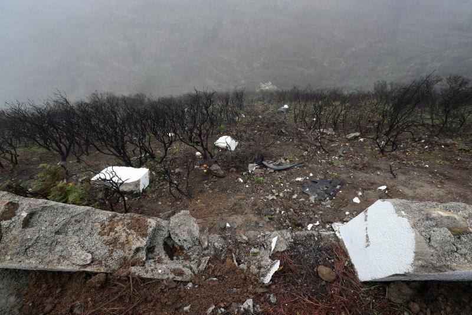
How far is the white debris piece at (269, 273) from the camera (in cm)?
223.0
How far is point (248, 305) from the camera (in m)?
1.949
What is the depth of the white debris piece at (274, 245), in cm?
251.6
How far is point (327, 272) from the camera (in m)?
2.158
